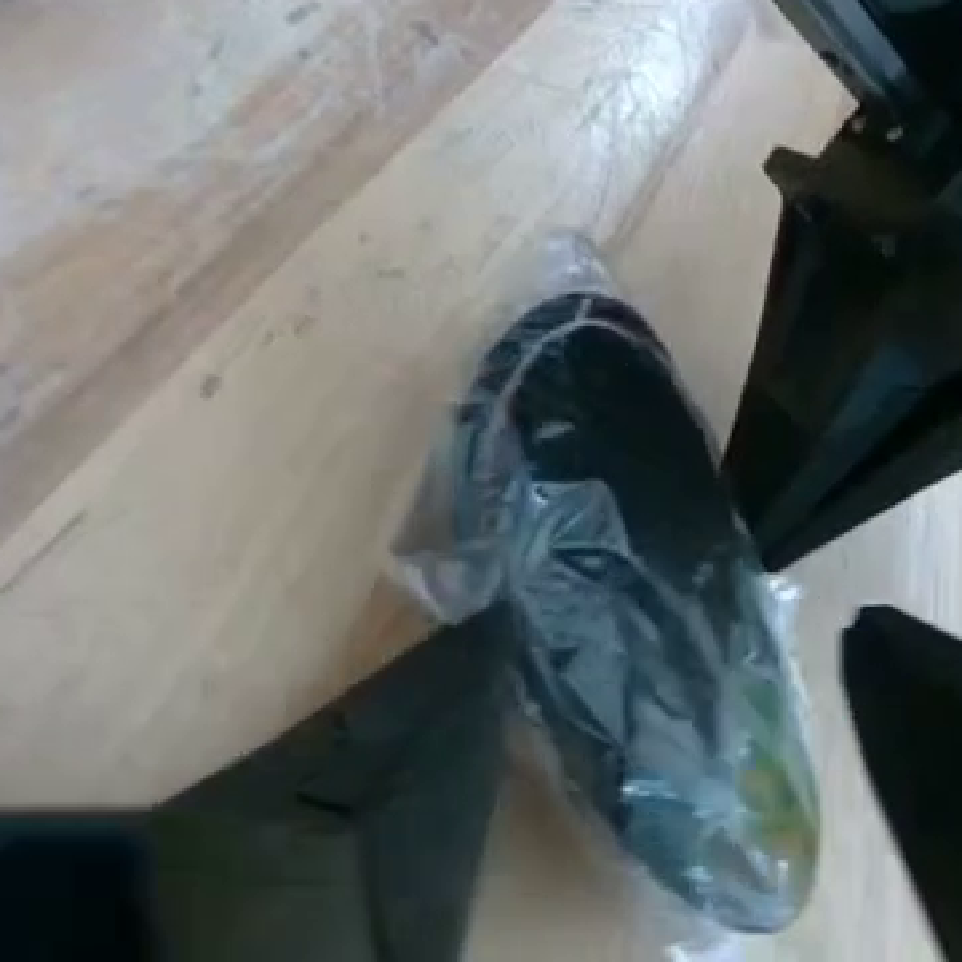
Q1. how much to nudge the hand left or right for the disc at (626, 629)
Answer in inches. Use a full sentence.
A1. Relative to the jaws, the side-to-side position of the disc at (626, 629) is 0.2 inches to the left.

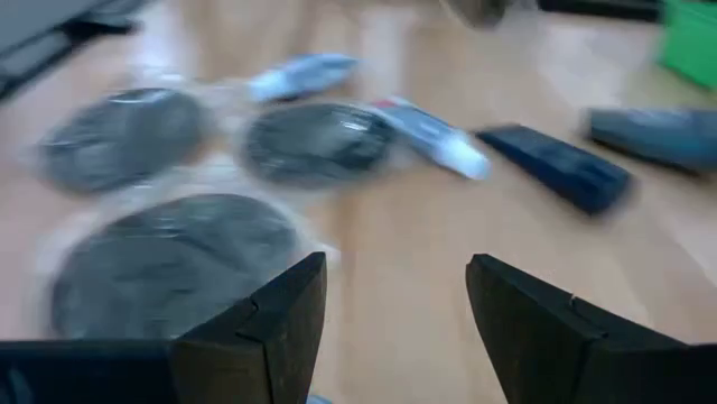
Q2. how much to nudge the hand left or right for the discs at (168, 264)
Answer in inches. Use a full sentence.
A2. Relative to the jaws, the side-to-side position of the discs at (168, 264) is 3.7 inches to the left.

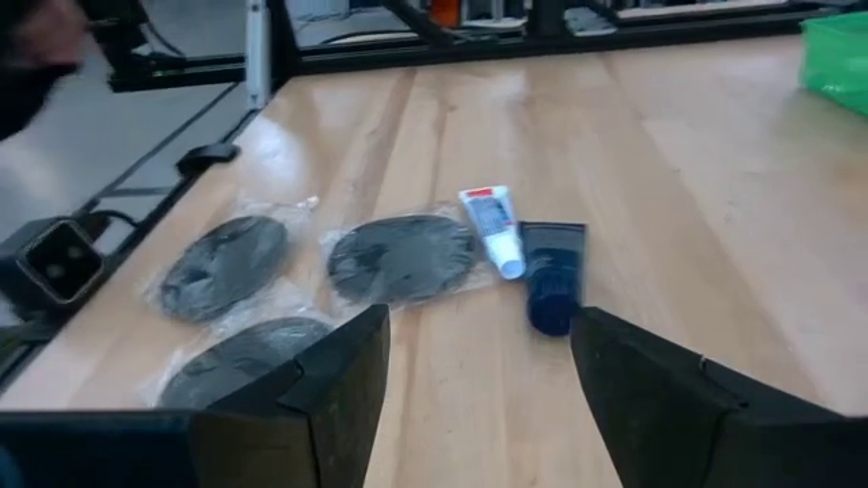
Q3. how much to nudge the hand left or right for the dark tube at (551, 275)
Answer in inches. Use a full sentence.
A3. Relative to the jaws, the side-to-side position of the dark tube at (551, 275) is 2.0 inches to the right.

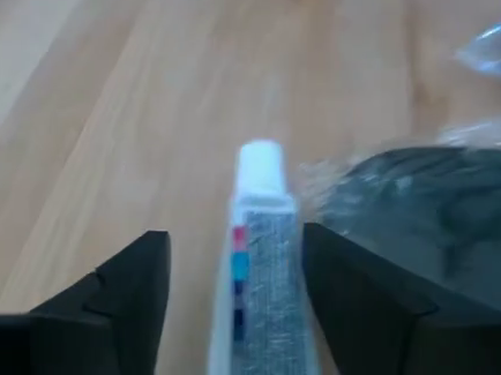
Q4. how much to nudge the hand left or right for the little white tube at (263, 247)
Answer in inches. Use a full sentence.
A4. Relative to the jaws, the side-to-side position of the little white tube at (263, 247) is 0.3 inches to the right.

